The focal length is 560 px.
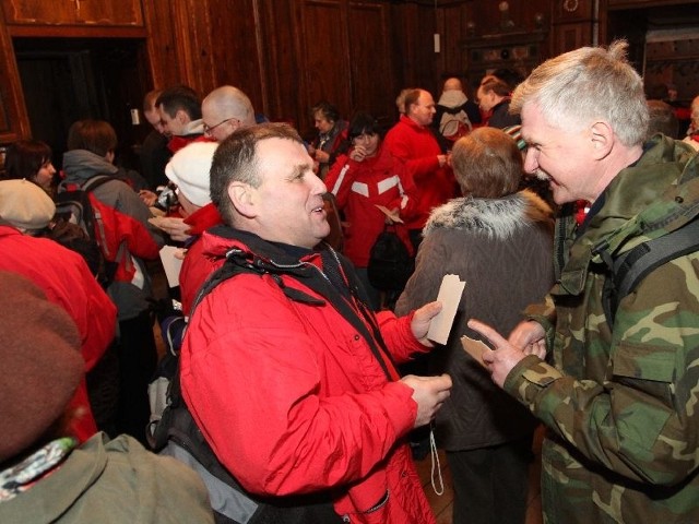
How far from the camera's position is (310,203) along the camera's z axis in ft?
5.02

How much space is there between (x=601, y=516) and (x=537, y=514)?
4.71 ft

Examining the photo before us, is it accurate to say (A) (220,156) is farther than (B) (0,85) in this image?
No

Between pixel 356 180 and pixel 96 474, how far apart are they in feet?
11.5

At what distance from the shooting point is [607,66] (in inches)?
53.8

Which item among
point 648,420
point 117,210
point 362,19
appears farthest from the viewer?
point 362,19

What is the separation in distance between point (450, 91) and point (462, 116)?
1.28 feet

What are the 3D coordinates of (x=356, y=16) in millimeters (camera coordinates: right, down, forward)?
(103, -3565, 8211)

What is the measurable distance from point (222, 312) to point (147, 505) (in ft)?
1.67

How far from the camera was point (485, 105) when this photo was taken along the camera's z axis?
17.0ft

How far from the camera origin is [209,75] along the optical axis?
6.40 meters

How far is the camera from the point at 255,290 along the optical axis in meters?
1.29

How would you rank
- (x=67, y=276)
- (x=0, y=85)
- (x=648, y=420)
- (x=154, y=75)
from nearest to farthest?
(x=648, y=420) < (x=67, y=276) < (x=0, y=85) < (x=154, y=75)

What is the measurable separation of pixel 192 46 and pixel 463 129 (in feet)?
10.6

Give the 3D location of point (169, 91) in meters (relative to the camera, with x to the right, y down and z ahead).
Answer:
(-1.23, -1.17, 3.88)

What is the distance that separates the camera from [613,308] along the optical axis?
1.32 m

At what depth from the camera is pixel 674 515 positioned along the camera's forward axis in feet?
4.36

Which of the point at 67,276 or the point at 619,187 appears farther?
the point at 67,276

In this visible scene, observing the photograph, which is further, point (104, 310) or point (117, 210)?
point (117, 210)

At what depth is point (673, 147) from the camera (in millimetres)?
1397

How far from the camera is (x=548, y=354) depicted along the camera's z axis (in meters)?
1.88

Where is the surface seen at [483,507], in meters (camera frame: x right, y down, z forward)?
(0.54, 0.98, 2.26)

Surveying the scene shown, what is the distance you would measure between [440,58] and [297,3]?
3335 millimetres
